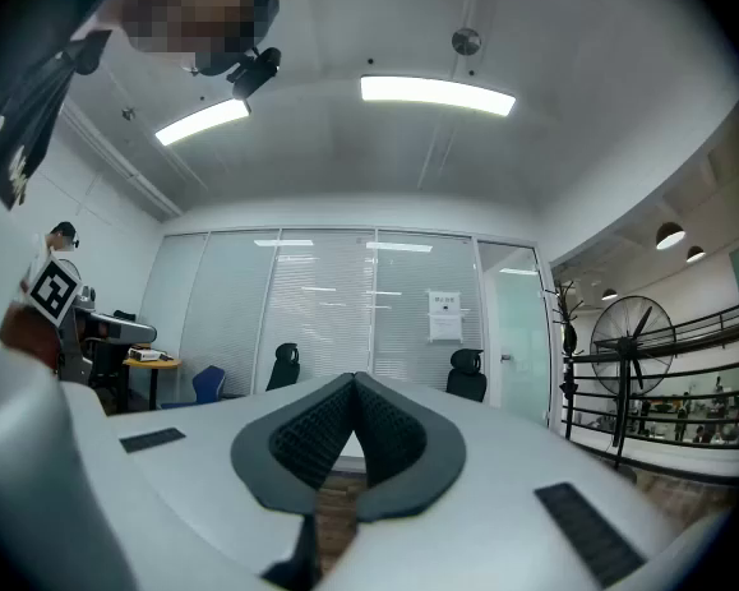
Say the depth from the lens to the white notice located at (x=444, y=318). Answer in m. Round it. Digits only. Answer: 1.7
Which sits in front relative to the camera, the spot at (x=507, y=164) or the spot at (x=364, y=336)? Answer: spot at (x=364, y=336)
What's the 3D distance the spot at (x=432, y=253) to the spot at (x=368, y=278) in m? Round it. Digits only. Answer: 0.7
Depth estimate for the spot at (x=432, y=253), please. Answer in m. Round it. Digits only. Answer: 1.9
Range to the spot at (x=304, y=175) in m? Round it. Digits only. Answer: 2.2
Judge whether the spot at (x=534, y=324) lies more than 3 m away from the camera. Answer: No
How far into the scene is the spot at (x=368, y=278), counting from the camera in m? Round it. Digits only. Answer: 1.8
